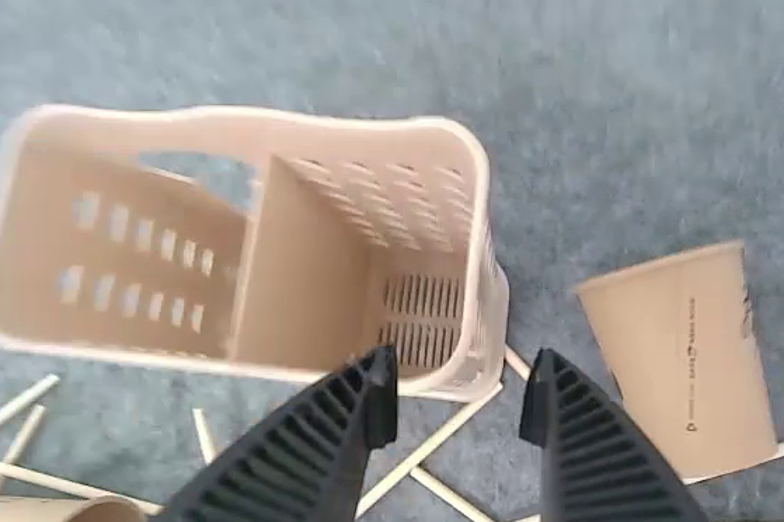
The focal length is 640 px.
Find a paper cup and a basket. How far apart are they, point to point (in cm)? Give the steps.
Paper cup: pixel (669, 316), depth ≈ 24.7 cm
Basket: pixel (117, 263), depth ≈ 24.6 cm
Gap across the image ≈ 21.4 cm
Depth gap = 24.7 − 24.6 = 0.1 cm
Total distance = √(gap across the image² + depth gap²) = √(21.4² + 0.1²) = 21.4 cm
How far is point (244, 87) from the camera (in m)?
0.38
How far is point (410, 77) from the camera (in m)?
0.36
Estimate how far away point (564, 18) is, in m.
0.35
